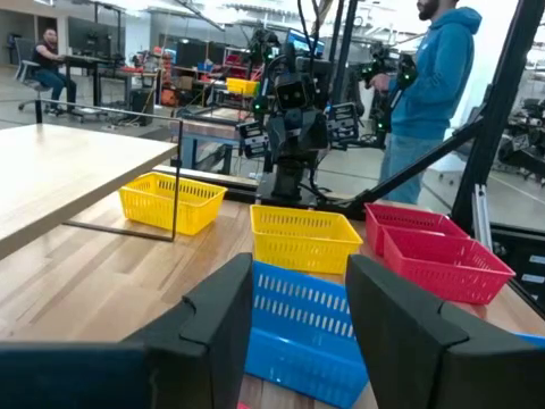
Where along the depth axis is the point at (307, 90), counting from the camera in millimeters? 599
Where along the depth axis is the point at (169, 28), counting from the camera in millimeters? 3508
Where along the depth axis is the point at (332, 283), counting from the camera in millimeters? 392
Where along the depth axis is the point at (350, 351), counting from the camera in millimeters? 380
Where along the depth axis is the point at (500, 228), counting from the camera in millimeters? 790
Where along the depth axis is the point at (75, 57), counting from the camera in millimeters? 3387
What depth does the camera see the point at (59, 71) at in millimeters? 3431
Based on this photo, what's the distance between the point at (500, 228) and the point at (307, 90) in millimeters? 534
